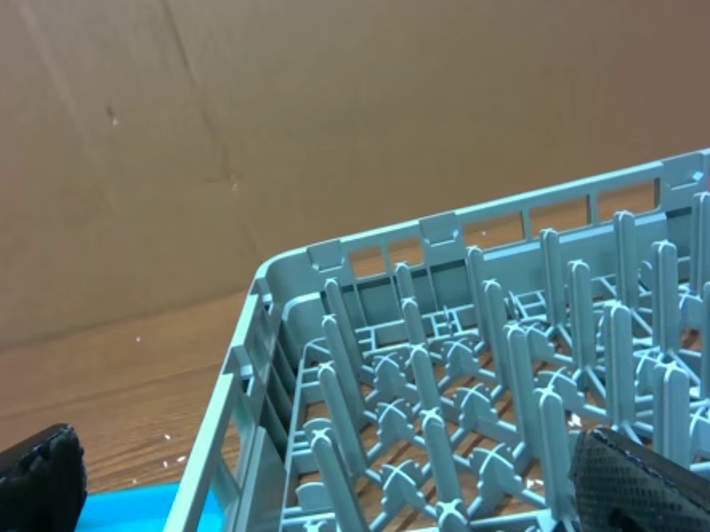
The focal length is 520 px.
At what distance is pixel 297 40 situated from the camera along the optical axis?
0.540m

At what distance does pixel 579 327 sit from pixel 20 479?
1.106 feet

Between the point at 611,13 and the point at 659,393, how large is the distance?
459 mm

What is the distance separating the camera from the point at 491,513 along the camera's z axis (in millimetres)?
285

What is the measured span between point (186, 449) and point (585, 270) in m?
0.320

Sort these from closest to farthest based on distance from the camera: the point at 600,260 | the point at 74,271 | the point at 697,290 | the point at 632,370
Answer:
the point at 632,370 → the point at 697,290 → the point at 600,260 → the point at 74,271

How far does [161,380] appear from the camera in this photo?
0.508m

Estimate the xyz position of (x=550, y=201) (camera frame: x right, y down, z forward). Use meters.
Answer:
(0.154, -0.051, 0.418)

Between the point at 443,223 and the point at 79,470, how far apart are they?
14.34 inches

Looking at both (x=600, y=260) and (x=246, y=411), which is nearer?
(x=246, y=411)

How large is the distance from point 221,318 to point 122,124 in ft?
0.805

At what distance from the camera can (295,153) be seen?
1.930 feet

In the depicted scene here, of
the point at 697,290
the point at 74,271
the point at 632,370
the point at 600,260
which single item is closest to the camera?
the point at 632,370

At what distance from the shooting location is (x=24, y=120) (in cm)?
56.1

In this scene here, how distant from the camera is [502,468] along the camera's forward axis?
0.285 metres

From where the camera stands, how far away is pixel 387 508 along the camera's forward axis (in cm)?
28.8

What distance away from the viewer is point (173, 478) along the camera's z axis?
379mm

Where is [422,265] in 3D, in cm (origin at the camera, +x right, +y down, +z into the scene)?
(5.6, -0.1, 44.0)

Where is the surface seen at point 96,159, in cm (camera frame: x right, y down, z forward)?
(-29.7, -12.3, 58.2)

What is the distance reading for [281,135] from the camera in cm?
57.9

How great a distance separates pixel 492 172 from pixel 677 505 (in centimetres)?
56.6

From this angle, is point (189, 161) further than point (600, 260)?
Yes

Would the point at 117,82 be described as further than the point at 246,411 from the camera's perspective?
Yes
